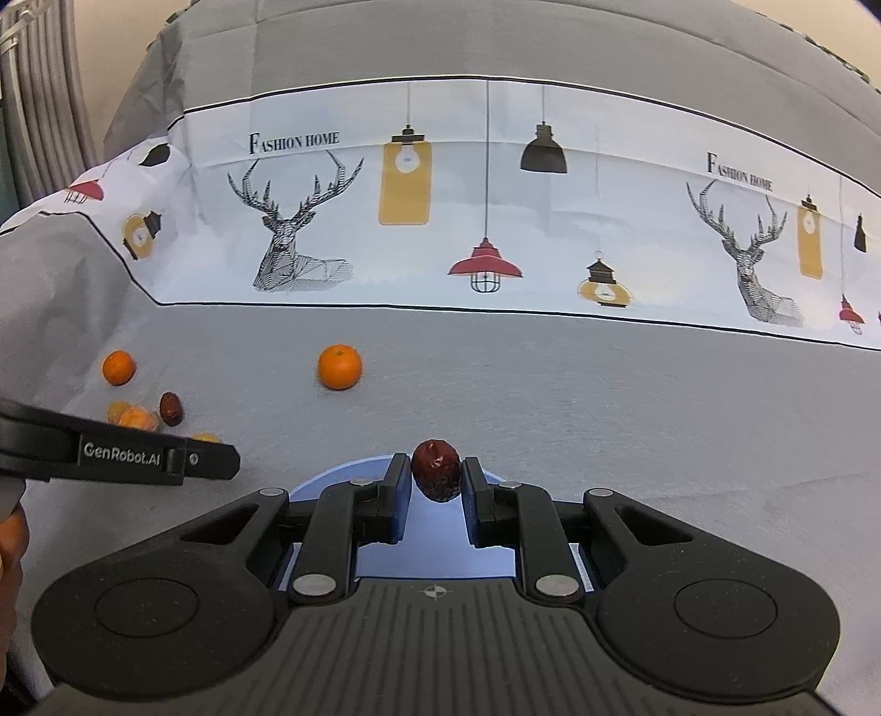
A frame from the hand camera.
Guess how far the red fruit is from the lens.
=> 14.5 cm.
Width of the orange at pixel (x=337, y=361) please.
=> Best guess: 3.8 cm.
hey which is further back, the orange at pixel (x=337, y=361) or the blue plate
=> The orange sits farther back.
